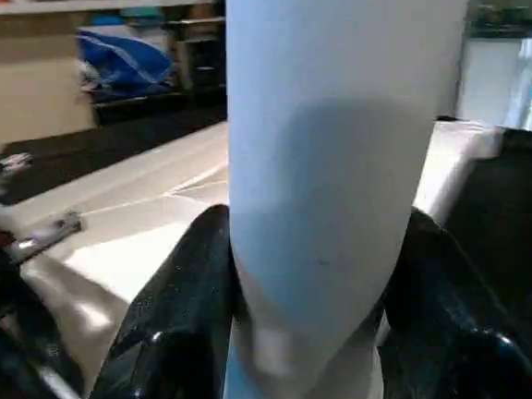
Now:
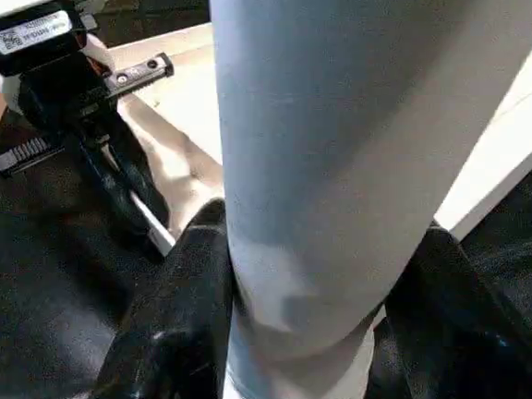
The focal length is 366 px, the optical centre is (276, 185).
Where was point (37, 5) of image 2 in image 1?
out of view
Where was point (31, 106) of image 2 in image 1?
out of view
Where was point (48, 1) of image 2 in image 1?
out of view
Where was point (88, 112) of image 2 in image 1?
out of view
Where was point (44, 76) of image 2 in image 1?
out of view
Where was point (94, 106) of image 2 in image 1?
out of view
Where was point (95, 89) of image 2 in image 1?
out of view
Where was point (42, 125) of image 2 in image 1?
out of view
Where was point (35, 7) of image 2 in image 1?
out of view
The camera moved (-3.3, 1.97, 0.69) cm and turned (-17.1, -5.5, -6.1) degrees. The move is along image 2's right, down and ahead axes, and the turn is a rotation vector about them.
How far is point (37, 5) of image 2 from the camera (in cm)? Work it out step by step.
Same point in image 1: out of view, so can't triangulate
Estimated depth ≈ 17.3 cm
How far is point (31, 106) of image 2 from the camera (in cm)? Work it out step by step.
Same point in image 1: out of view, so can't triangulate
Estimated depth ≈ 20.7 cm
